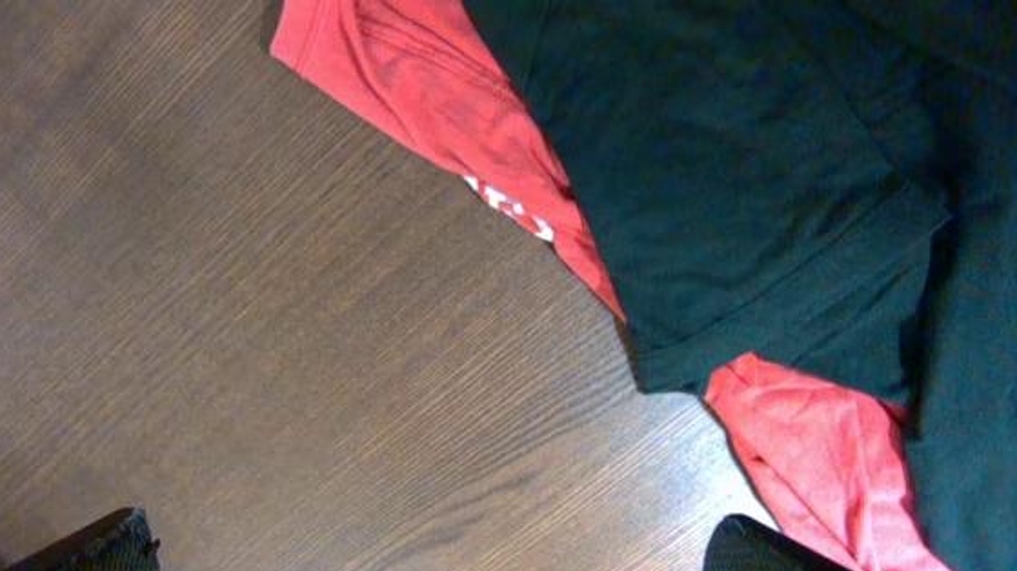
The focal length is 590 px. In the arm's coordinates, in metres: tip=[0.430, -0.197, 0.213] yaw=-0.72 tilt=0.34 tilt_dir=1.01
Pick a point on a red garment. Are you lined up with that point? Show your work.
Red garment: pixel (392, 53)
Going straight down, the gripper lands at: (454, 350)
Gap right in the image ≈ -0.031 m
Gap up in the image ≈ 0.148 m
Image right, in the arm's axes = (cos(yaw), sin(yaw)) = (cos(-0.72), sin(-0.72)) = (0.752, -0.659)
Image up, in the arm's axes = (-sin(yaw), cos(yaw)) = (0.659, 0.752)
Move = gap right · image right + gap up · image up = -0.031 · (0.752, -0.659) + 0.148 · (0.659, 0.752) = (0.074, 0.132) m
Goal = tip + move = (0.430, -0.197) + (0.074, 0.132) = (0.504, -0.065) m
Length of the move = √(0.074² + 0.132²) = 0.151 m
Lined up (within 0.02 m)? 0.151 ≥ 0.02, so no
